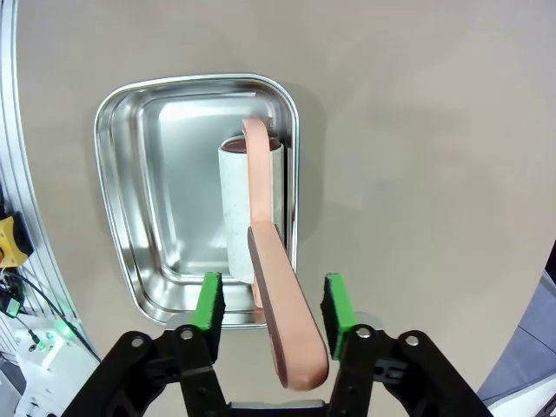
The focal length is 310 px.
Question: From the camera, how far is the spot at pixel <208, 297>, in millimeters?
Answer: Estimated at 126 mm.

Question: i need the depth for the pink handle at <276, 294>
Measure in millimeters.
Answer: About 134 mm from the camera.

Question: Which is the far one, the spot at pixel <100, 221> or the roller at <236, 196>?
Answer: I think the spot at pixel <100, 221>.

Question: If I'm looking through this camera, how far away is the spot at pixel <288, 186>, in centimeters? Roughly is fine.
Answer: Somewhere near 21 cm.

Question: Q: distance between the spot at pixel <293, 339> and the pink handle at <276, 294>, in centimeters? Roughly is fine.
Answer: I'd say 3 cm.

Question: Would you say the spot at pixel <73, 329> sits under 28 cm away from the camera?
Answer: no

